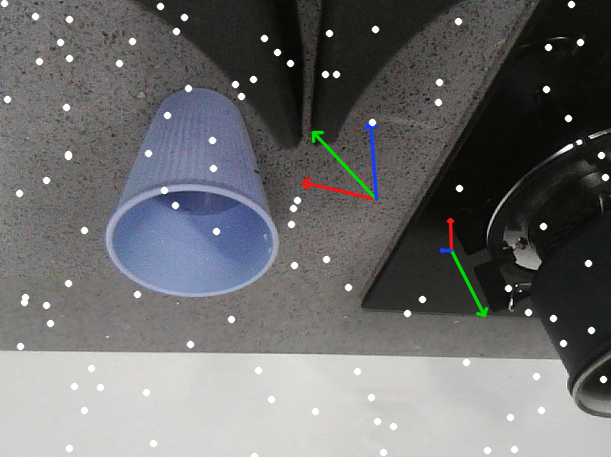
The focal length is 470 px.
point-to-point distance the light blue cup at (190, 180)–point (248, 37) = 13.5 cm
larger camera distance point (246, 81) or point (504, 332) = point (504, 332)
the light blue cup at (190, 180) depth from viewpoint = 20.2 cm
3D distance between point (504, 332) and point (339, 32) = 55.4 cm
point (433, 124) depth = 32.4 cm
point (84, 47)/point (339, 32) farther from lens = point (84, 47)
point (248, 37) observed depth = 7.3 cm
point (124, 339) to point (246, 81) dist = 43.6 cm
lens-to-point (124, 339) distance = 46.7 cm
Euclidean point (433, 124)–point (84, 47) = 22.1 cm
